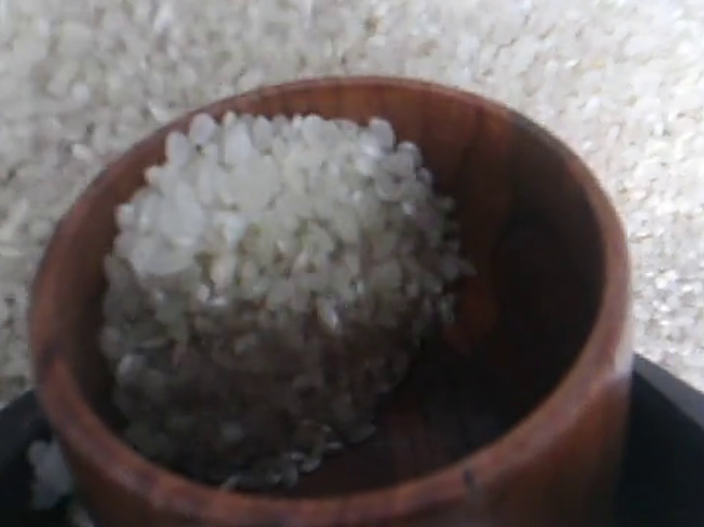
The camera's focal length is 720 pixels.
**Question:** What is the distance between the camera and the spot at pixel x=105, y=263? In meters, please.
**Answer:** 0.101 meters

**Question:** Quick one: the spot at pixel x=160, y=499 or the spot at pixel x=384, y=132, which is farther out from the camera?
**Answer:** The spot at pixel x=384, y=132

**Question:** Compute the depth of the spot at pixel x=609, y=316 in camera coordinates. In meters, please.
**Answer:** 0.081 meters

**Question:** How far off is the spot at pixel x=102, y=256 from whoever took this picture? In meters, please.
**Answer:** 0.101 meters

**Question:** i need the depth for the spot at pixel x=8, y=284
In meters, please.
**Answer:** 0.129 meters

